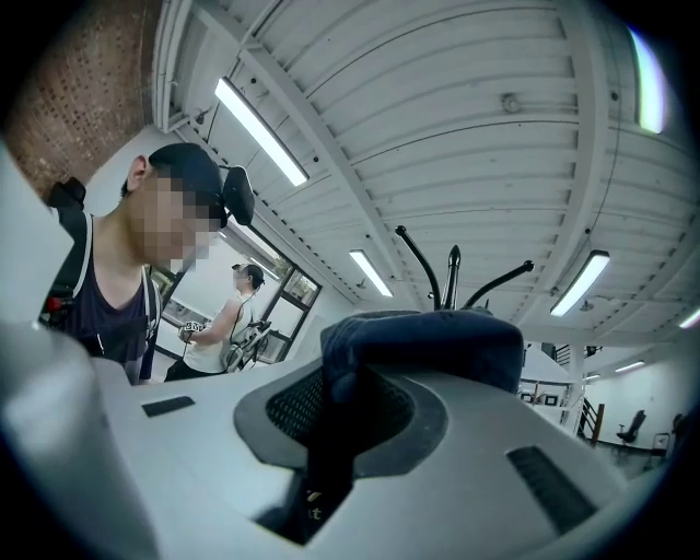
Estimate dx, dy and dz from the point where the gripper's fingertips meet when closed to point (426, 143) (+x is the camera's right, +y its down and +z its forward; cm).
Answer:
(58.0, -101.9, 85.1)

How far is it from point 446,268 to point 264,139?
8.028 ft

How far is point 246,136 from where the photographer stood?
4.615ft

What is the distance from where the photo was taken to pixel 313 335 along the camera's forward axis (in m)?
3.44

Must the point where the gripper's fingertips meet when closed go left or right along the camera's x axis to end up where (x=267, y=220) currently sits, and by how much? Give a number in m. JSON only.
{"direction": "left", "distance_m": 1.366}

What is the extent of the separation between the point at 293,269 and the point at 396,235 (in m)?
2.35

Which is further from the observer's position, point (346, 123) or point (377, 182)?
point (377, 182)

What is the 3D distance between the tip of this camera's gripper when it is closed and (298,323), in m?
3.88

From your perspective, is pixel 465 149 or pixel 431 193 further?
pixel 431 193

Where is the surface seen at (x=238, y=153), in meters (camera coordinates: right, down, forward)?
(-1.469, -1.640, 1.684)

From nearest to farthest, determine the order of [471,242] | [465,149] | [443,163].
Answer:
[465,149], [443,163], [471,242]

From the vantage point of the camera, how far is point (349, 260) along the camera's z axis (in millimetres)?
3029

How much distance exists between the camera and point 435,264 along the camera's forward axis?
6.721 ft

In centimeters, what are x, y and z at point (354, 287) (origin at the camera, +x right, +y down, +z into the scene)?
(17.0, 29.7, 406.7)

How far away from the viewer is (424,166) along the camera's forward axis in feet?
3.66

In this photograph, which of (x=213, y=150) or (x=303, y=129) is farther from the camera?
(x=213, y=150)

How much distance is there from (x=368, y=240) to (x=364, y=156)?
1.17 m

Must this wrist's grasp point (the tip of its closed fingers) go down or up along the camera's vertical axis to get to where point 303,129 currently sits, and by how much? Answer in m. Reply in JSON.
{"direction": "up", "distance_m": 1.207}

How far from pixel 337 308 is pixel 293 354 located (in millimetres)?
1585

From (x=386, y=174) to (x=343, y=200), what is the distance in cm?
63.5

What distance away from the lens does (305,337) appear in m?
3.43

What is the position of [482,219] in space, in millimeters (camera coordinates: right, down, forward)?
(1233, -511, 1221)

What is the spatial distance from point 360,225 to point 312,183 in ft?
2.59

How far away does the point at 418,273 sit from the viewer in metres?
2.40

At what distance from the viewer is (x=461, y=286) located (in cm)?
215.5

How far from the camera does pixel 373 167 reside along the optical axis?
1.32 m

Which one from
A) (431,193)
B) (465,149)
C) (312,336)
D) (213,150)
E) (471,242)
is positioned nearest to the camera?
(465,149)
